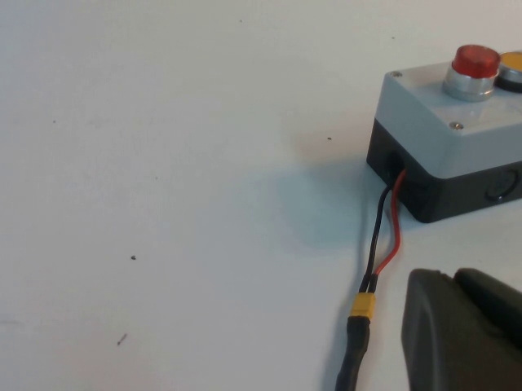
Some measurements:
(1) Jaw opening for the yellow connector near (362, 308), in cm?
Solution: 1.0
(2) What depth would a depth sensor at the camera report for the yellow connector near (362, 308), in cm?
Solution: 25.5
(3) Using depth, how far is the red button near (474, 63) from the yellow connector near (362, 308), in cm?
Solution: 14.3
